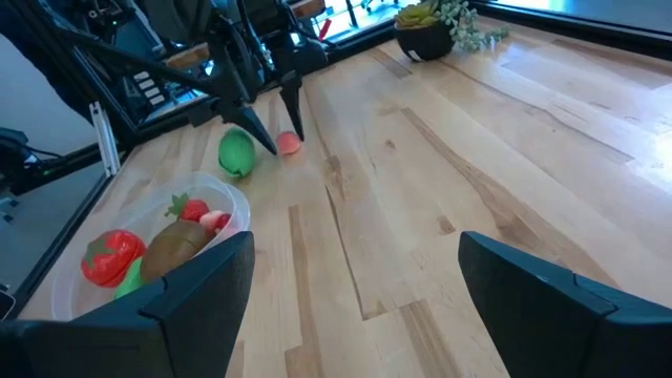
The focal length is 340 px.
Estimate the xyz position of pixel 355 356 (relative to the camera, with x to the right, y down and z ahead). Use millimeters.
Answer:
(13, 103, 210)

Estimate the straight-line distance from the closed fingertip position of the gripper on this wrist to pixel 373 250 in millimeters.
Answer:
166

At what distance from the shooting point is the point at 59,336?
0.037 metres

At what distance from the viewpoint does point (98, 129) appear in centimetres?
64.5

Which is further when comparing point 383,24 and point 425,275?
point 383,24

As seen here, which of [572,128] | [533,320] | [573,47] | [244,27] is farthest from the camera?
[573,47]

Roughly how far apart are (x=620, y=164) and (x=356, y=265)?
213mm

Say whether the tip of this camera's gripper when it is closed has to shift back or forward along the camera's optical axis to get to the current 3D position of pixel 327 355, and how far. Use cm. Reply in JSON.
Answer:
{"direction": "forward", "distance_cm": 10.7}

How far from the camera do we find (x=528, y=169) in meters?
0.282

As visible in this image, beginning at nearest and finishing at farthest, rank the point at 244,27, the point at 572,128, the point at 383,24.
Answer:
the point at 572,128
the point at 244,27
the point at 383,24

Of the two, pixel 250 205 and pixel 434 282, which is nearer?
pixel 434 282

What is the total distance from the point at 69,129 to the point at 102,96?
9.193 feet

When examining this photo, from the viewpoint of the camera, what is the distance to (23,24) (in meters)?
0.564

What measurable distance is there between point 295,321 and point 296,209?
12.7 centimetres

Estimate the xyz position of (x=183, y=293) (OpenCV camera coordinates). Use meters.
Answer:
(-0.029, 0.020, 0.065)

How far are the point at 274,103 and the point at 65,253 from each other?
38.2 centimetres

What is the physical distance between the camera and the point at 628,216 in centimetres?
22.1

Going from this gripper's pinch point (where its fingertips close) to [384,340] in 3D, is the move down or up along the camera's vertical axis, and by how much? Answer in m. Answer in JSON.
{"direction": "down", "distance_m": 0.075}

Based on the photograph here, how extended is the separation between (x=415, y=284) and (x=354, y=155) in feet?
0.614

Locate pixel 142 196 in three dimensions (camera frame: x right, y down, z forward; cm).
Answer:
(-28.3, 1.1, 50.0)

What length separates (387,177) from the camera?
33.6 centimetres

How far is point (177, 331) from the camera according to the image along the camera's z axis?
6.0cm

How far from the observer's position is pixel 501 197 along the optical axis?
26.9cm

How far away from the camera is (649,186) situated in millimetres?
233

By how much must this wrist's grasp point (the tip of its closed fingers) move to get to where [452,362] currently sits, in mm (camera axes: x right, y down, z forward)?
(55, 78, 80)

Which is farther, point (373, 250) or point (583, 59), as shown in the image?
point (583, 59)

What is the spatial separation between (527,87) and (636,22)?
145 millimetres
